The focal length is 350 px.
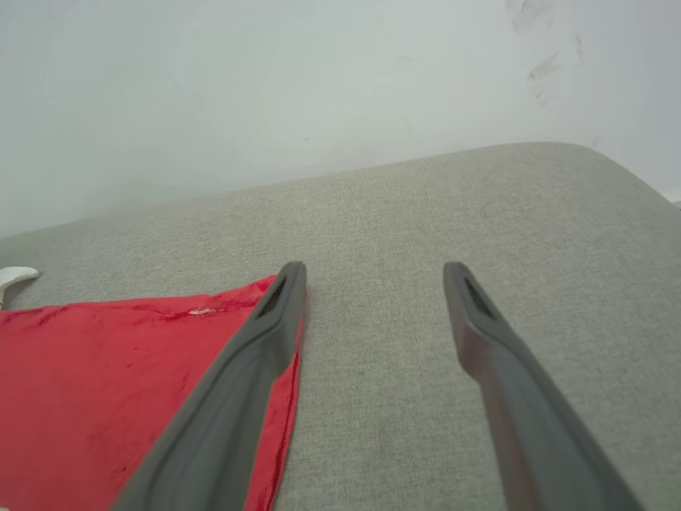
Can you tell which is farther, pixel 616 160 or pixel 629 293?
pixel 616 160

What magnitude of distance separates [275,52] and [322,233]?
0.319m

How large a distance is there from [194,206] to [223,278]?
0.537 feet

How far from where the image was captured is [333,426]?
183 millimetres

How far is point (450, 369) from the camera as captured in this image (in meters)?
0.193

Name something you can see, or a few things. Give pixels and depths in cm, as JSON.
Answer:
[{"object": "pale wall", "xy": [272, 86], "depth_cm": 50.5}]

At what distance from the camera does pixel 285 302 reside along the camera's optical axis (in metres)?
0.089

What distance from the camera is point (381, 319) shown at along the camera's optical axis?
0.225m

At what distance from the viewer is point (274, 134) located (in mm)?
551

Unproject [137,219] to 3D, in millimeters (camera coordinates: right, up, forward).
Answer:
(-228, 41, 406)

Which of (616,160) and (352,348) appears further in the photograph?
(616,160)

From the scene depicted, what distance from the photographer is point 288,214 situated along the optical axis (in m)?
0.344

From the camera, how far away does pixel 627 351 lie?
0.594 feet

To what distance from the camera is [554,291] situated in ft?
0.714

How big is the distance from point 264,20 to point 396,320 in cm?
43.8

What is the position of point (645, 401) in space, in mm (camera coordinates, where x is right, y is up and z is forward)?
(157, -75, 162)

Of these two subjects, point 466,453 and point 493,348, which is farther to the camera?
point 466,453

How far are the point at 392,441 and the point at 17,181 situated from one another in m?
0.744
